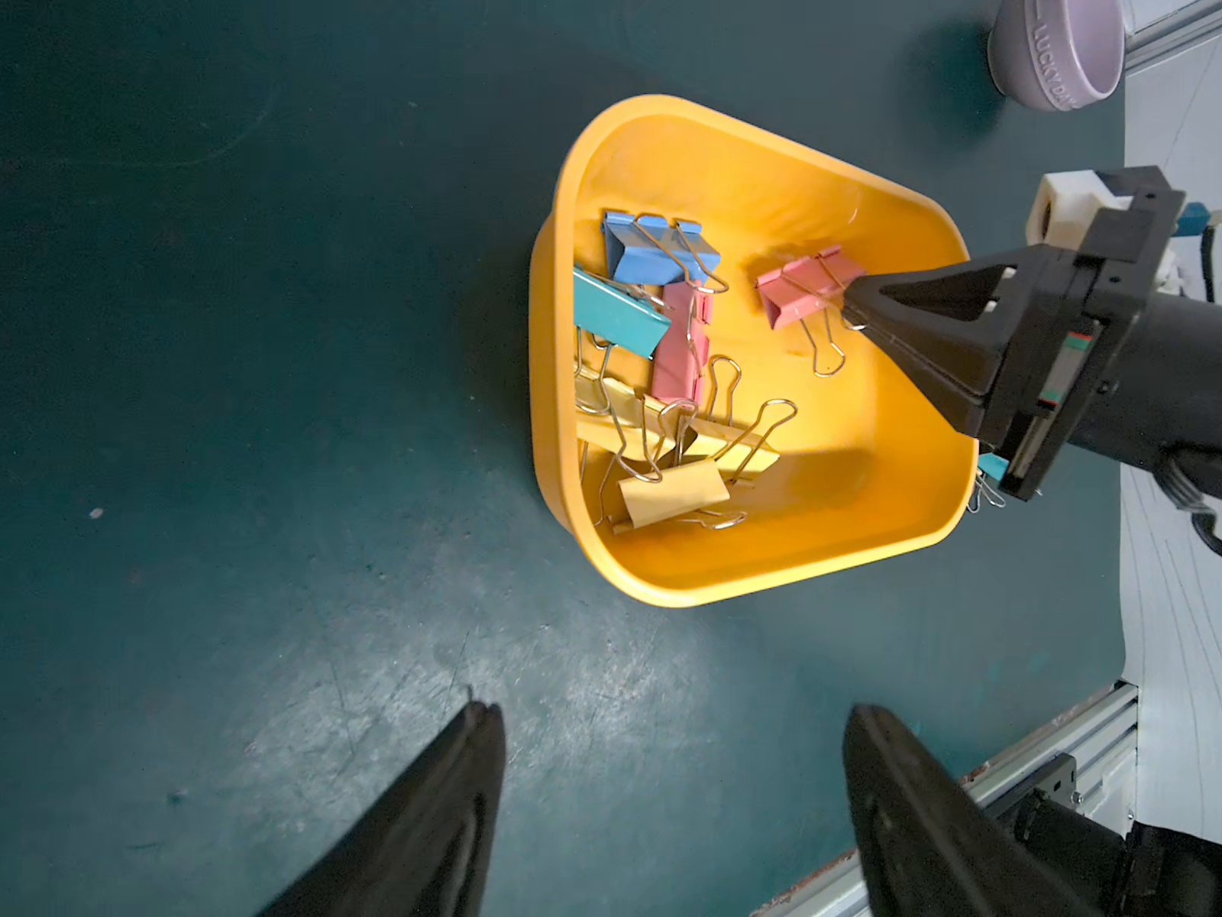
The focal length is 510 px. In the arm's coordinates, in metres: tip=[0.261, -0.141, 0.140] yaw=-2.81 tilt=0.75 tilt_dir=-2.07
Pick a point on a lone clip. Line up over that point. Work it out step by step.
Lone clip: pixel (795, 297)
Going straight down, the gripper lands at: (492, 585)
Gap right in the image ≈ 0.143 m
Gap up in the image ≈ 0.121 m
Image right, in the arm's axes = (cos(yaw), sin(yaw)) = (cos(-2.81), sin(-2.81)) = (-0.946, -0.326)
Image up, in the arm's axes = (-sin(yaw), cos(yaw)) = (0.326, -0.946)
Move = gap right × image right + gap up × image up = 0.143 × (-0.946, -0.326) + 0.121 × (0.326, -0.946) = (-0.096, -0.161) m
New position = tip + move = (0.261, -0.141) + (-0.096, -0.161) = (0.165, -0.302) m
Length of the move = √((-0.096)² + (-0.161)²) = 0.187 m
Lined up before moving (within 0.02 m)? 0.187 ≥ 0.02, so no
